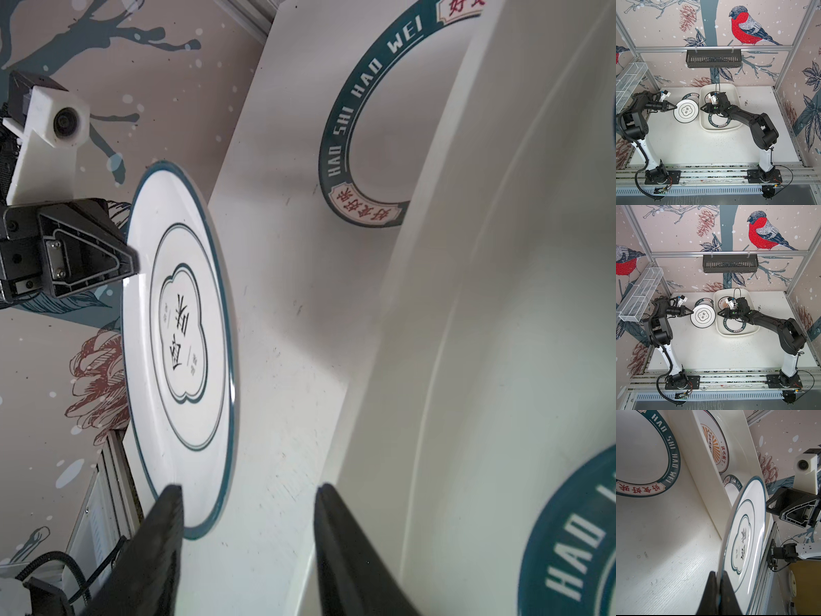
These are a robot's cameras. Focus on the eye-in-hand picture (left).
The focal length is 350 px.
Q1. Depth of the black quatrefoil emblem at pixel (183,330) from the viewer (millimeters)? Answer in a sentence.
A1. Looking through the camera, the black quatrefoil emblem at pixel (183,330) is about 182 millimeters away.

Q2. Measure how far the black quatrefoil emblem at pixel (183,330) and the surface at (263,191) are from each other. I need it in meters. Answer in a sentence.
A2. The black quatrefoil emblem at pixel (183,330) and the surface at (263,191) sit about 0.282 meters from each other.

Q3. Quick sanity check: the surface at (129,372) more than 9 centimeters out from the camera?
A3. Yes

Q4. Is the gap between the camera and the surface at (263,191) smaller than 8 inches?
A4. No

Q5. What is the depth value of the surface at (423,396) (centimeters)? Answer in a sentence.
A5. The range from the camera to the surface at (423,396) is 18.5 centimeters.

